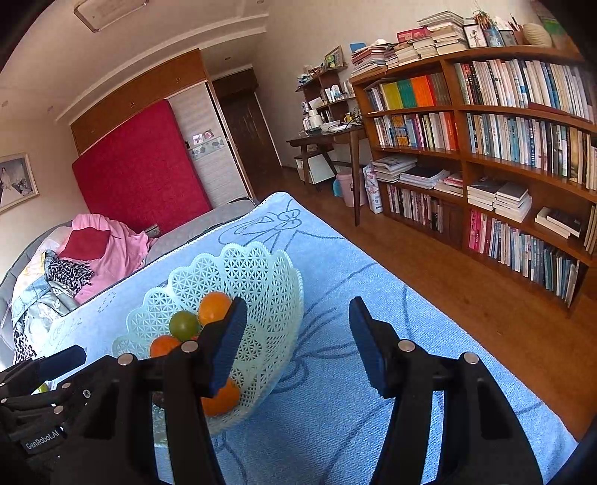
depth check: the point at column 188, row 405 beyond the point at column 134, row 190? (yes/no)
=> no
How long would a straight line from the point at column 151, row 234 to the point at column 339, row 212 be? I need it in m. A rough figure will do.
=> 2.3 m
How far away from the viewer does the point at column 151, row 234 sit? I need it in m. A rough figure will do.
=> 2.5 m
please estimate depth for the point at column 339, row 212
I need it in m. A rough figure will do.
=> 2.1 m
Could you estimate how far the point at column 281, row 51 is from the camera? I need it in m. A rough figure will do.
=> 2.4 m
